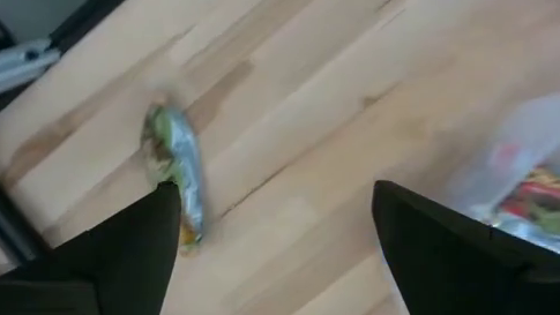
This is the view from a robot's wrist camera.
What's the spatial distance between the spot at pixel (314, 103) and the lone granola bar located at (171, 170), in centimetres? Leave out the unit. 11.8
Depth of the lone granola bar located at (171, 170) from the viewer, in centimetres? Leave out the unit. 27.1
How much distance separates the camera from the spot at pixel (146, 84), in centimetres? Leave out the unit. 28.2
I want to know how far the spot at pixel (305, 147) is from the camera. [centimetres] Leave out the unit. 28.8
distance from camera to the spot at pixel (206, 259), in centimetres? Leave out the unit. 29.4
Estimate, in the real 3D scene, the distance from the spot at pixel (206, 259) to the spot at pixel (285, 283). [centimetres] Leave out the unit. 6.5
